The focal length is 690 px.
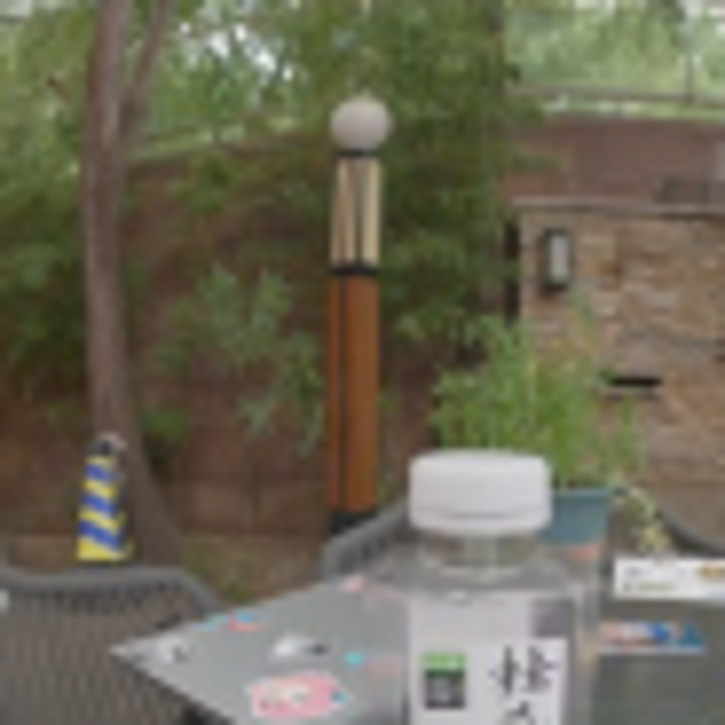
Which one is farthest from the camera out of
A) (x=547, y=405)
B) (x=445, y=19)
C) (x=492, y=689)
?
(x=445, y=19)

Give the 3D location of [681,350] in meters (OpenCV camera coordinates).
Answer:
(1.580, -0.110, 3.217)

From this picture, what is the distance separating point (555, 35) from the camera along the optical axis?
10.593 ft

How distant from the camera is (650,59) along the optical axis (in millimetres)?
3147

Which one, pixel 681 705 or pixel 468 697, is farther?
pixel 681 705

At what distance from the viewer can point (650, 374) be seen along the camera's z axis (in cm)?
324.8

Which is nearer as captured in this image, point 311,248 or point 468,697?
point 468,697

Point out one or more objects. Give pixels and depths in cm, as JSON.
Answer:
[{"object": "bottle", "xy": [484, 721], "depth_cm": 17.0}]

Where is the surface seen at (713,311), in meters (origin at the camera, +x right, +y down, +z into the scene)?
(1.739, -0.328, 3.183)

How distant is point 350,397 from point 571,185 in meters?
1.631

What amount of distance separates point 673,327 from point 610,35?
5.305 ft

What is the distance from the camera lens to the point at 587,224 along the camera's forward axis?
3296mm

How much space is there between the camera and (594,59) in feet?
10.505

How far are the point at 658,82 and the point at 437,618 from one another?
365.7 centimetres

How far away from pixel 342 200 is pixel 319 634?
2197mm

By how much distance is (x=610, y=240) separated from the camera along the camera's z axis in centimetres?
327.6

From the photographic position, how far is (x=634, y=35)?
3.154m

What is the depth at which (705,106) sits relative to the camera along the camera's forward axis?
10.197ft
